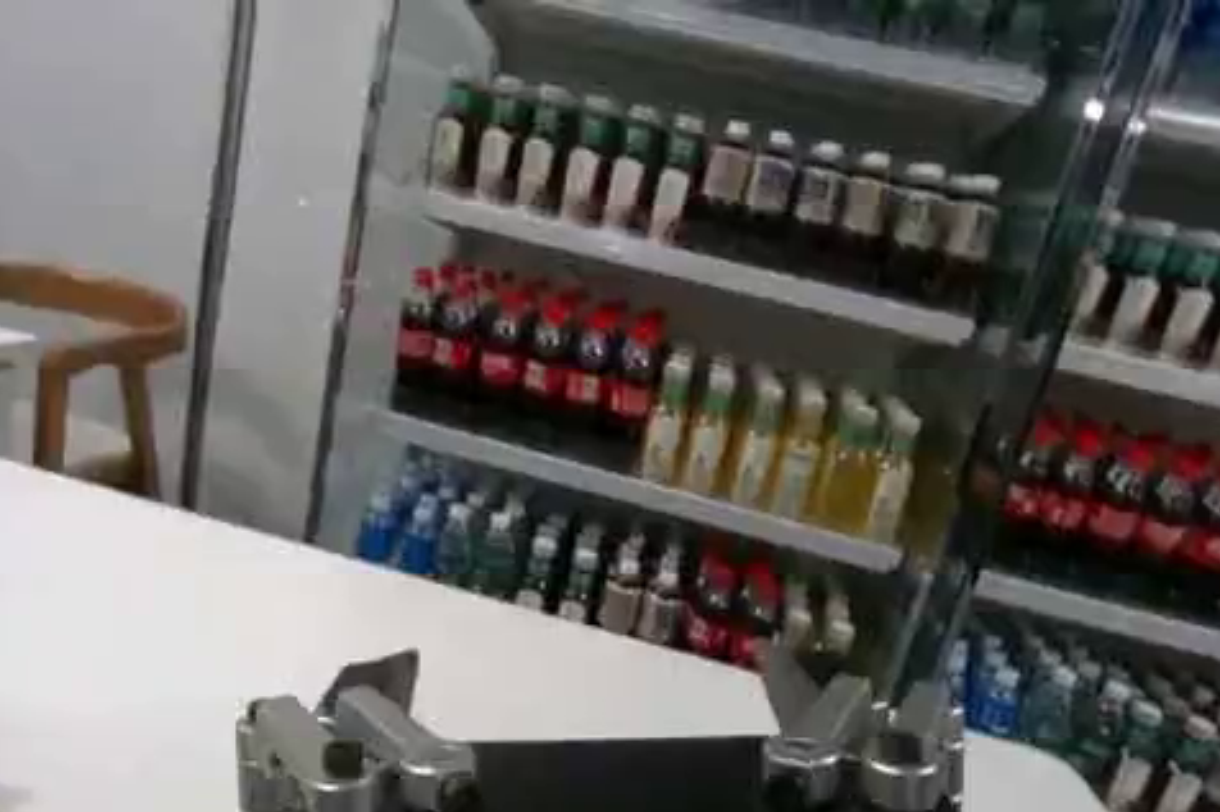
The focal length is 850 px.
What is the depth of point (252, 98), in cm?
192.2
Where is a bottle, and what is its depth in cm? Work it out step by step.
Location: (670, 203)
Edges: (661, 242), (692, 112)
Apparent span = √((692 − 661)² + (242 − 112)²) = 134 px
True span ≈ 19.2 cm
Distance = focal length × true span ÷ apparent span = 850 × 19.2 ÷ 134 = 121.8 cm
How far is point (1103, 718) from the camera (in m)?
1.349
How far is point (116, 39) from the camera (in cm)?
194.5
